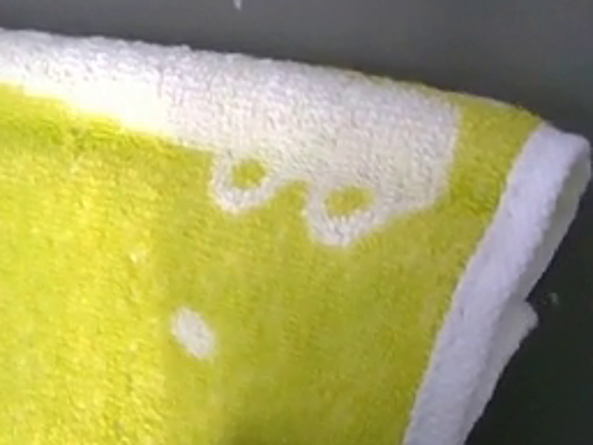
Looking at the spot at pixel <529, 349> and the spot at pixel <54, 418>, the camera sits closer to the spot at pixel <529, 349>.
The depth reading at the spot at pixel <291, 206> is 5.3 inches.
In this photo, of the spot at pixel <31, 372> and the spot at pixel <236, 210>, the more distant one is the spot at pixel <31, 372>.
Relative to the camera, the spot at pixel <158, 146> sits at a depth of 5.9 inches.
